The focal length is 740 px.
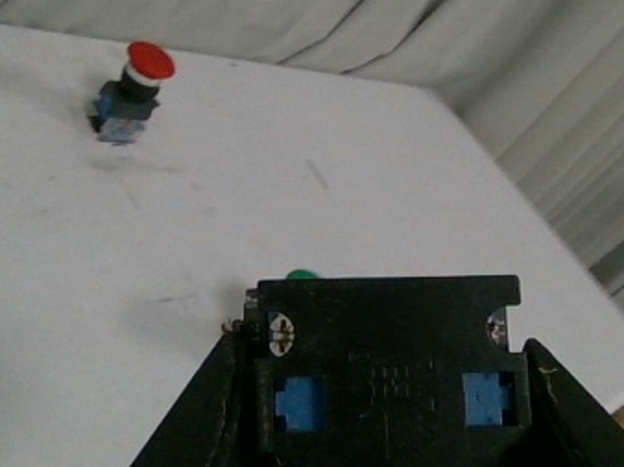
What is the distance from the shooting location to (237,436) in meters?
0.080

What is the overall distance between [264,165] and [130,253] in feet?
0.651

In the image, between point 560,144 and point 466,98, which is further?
point 560,144

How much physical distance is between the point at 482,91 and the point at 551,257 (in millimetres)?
253

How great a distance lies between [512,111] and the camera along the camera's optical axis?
0.980m

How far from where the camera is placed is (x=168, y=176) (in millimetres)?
571

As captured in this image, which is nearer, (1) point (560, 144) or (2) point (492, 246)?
(2) point (492, 246)

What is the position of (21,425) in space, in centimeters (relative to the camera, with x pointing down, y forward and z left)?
(9.6, 37.4, 14.6)

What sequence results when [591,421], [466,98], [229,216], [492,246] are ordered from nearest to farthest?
[591,421], [229,216], [492,246], [466,98]

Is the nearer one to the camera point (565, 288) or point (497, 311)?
point (497, 311)

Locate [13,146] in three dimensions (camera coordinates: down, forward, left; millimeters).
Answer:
(-59, 494, 202)

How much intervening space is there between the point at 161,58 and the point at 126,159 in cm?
8.2

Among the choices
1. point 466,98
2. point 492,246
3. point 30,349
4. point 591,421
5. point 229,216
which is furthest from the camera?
point 466,98

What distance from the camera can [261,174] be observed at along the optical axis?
0.647 m

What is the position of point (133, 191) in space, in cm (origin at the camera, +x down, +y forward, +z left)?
(-3.2, 53.7, 13.0)

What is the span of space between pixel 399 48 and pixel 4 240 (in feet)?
1.817

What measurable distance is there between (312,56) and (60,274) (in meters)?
0.438

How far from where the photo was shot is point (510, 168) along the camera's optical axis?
1.129m

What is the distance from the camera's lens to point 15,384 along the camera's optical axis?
0.386 meters

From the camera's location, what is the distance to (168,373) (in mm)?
450

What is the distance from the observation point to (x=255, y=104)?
2.377 ft

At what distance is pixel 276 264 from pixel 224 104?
7.49 inches

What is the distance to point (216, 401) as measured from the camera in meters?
0.083
